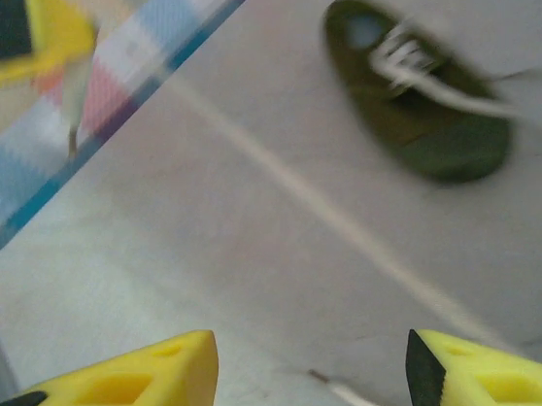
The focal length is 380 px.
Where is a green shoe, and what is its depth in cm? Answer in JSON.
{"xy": [437, 117], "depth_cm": 30.4}
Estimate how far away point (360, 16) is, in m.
0.412
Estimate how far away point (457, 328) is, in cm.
25.5
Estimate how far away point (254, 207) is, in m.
0.377
